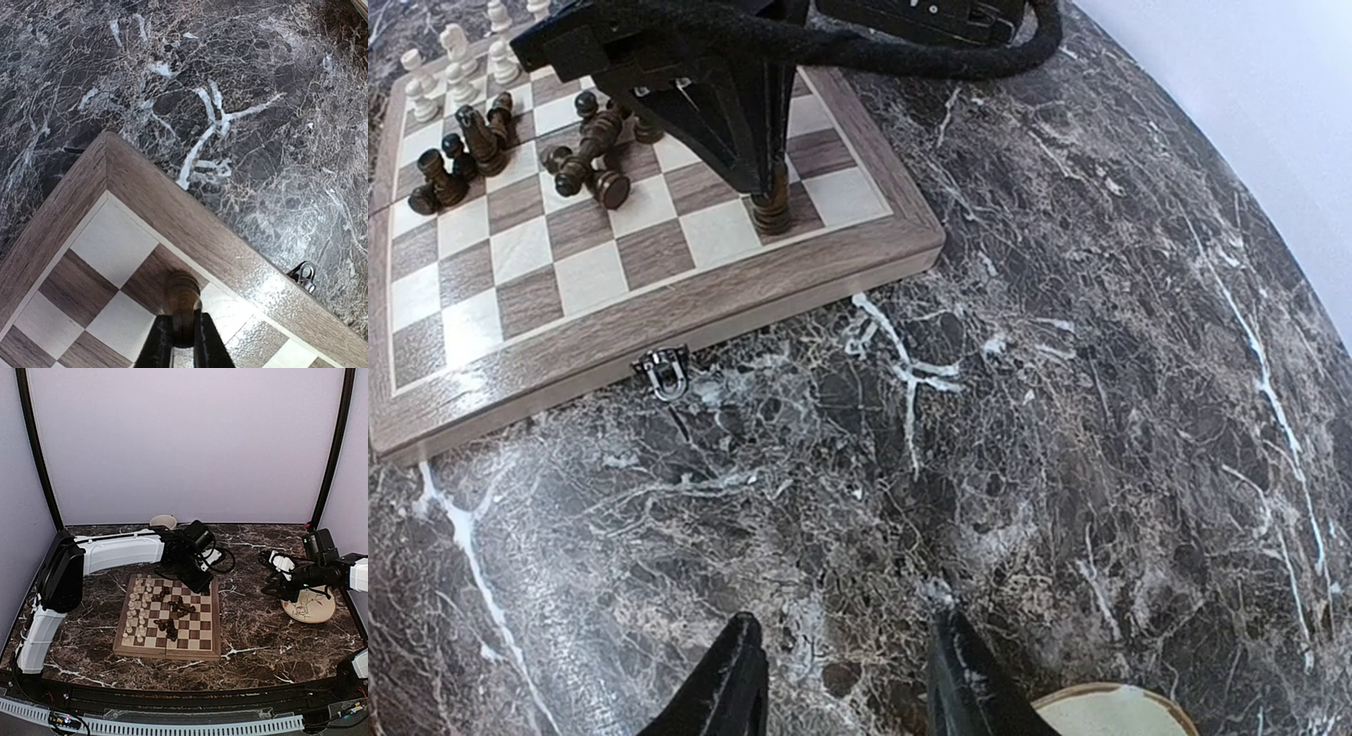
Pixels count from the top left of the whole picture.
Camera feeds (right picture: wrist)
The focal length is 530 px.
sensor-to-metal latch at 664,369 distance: 21.7cm.
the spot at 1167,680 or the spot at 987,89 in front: The spot at 1167,680.
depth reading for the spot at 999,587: 21.1cm.
